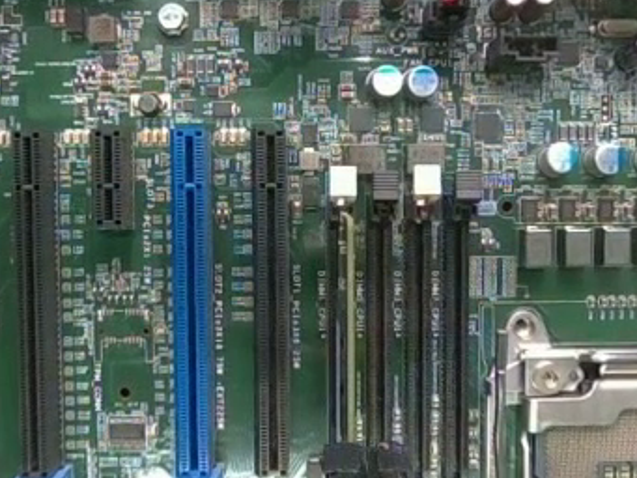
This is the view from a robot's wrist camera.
From this vantage point, how far off is the motherboard seen at (133, 383)?
7.8 in

From this vantage point, how far off is the point at (580, 383)?
7.8 in

From this vantage point, how far off is the point at (622, 99)?
7.7 in

From this vantage point, how far off is the point at (189, 295)?
7.5 in

